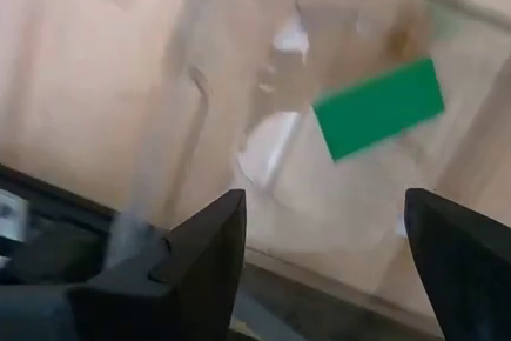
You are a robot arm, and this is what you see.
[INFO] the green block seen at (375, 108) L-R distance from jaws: right 0.033 m
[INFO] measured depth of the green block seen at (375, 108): 0.184 m
